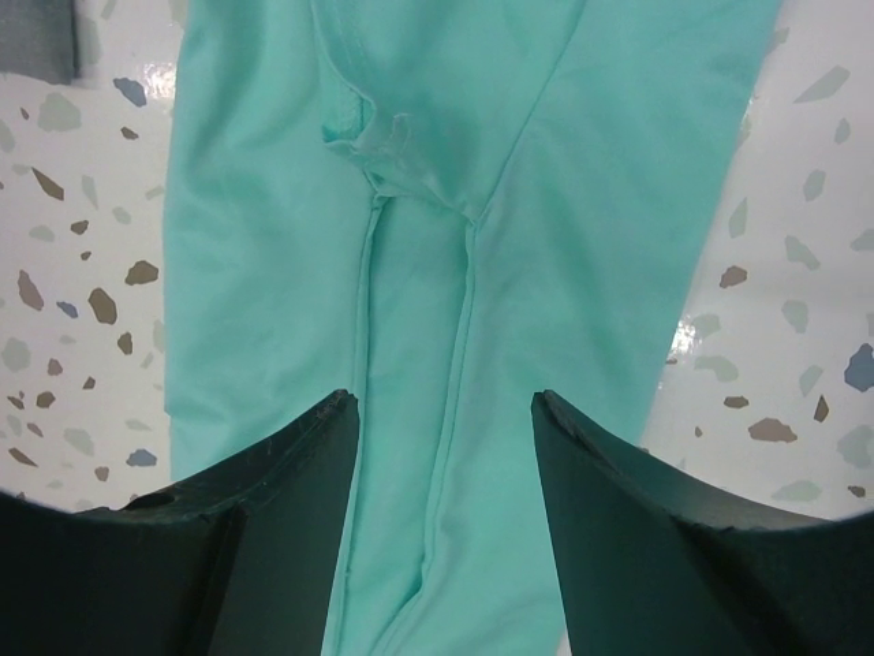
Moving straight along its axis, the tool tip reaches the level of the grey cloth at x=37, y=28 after 0.143 m.
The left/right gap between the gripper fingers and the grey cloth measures 0.159 m left.
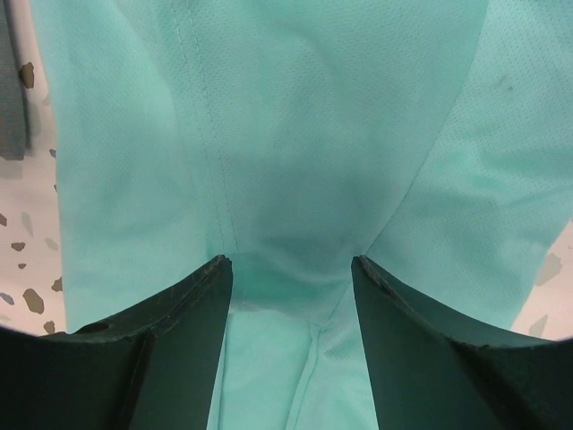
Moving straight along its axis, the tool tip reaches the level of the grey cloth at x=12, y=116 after 0.066 m.
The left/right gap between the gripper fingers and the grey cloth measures 0.136 m left.
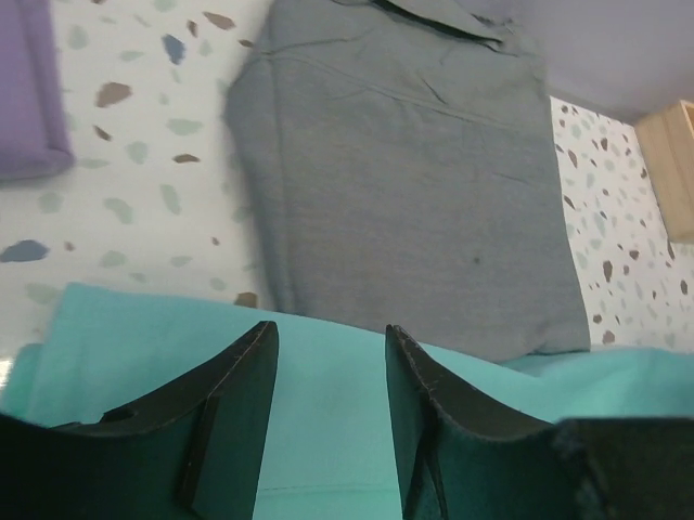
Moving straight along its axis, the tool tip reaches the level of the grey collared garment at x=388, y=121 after 0.198 m.
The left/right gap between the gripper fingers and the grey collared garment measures 0.035 m right.
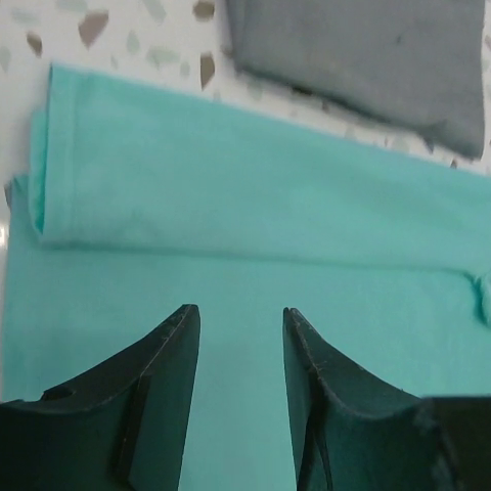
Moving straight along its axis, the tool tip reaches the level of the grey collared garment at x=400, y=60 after 0.264 m.
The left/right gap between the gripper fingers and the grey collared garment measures 0.128 m right.
